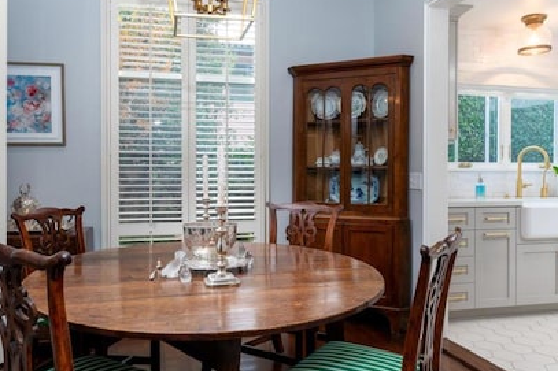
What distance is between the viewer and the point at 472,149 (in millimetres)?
4287

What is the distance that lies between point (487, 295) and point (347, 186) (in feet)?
4.53

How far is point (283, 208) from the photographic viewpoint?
2.67 m

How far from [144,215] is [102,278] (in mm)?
1712

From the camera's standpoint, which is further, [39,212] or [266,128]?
[266,128]

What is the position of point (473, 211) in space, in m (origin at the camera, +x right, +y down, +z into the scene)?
(1.49, 0.19, 3.46)

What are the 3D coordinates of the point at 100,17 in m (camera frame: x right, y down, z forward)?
(-1.32, -1.25, 3.23)

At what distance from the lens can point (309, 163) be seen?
3.53 metres

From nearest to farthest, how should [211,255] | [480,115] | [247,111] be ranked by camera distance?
[211,255] < [247,111] < [480,115]

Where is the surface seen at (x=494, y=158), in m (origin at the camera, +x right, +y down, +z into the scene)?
(2.08, -0.27, 4.34)

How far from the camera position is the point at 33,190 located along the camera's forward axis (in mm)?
3179

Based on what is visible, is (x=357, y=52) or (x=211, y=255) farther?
(x=357, y=52)

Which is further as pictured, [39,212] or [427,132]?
[427,132]

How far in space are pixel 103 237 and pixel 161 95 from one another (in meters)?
1.14

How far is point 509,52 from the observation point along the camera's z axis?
4.31 metres

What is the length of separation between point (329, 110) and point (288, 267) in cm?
184

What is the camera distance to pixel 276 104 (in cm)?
358

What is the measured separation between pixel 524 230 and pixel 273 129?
2.12 meters

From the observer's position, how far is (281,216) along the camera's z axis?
12.0ft

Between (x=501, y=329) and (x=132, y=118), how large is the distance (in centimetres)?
314

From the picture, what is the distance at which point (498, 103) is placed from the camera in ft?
14.3

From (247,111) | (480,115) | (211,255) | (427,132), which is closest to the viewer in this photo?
(211,255)

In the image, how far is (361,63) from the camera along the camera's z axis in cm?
322
